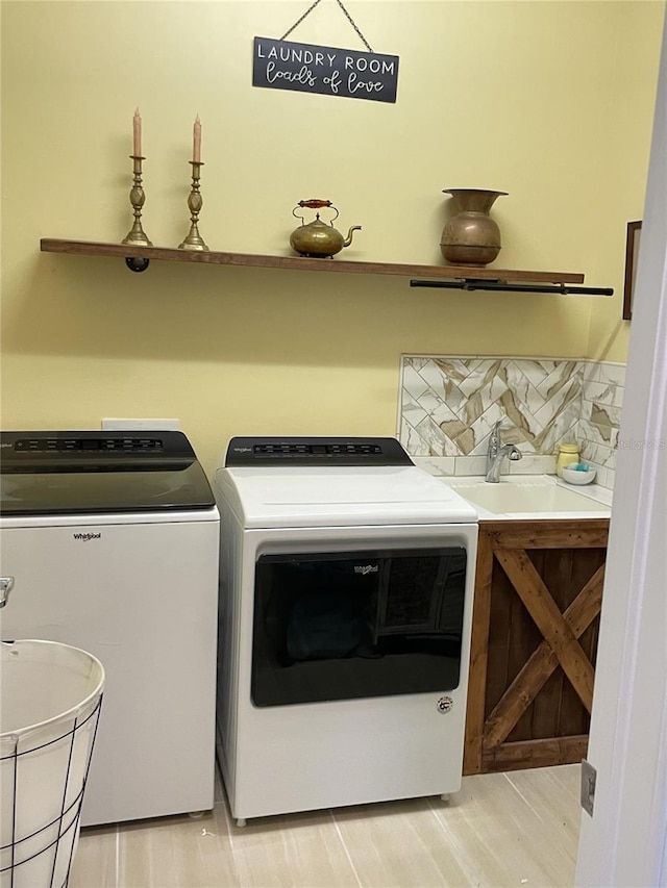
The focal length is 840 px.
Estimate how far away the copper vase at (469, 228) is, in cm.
277.5
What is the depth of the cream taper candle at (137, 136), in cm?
245.3
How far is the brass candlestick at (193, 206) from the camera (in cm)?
257.2
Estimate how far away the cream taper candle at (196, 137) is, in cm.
250.4
